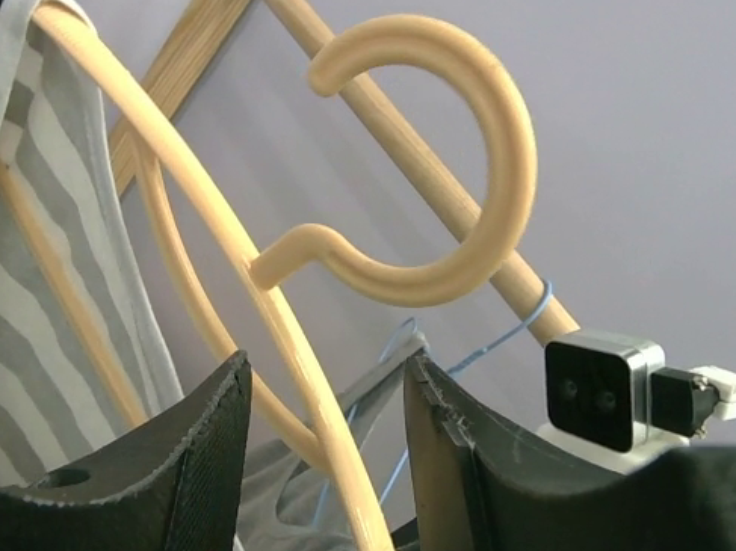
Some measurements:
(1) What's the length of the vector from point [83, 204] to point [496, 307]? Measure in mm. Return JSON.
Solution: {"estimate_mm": 484}
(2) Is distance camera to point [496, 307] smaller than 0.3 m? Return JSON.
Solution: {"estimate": false}
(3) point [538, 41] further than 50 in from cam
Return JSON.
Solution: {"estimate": false}
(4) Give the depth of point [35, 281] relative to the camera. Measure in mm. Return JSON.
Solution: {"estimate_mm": 239}
